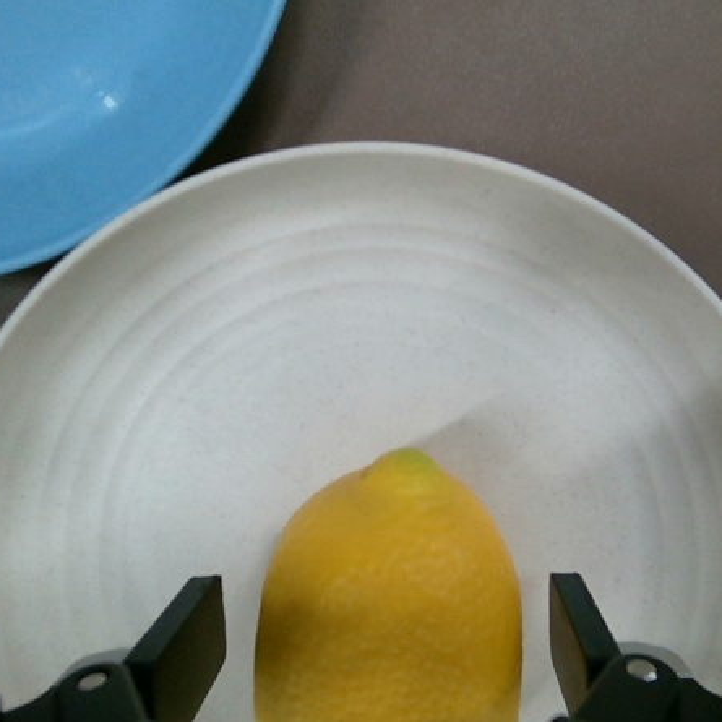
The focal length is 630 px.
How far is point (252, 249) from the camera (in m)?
0.157
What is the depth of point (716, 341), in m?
0.149
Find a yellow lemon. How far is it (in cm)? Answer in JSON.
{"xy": [388, 623], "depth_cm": 12.3}
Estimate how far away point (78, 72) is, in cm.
16.2
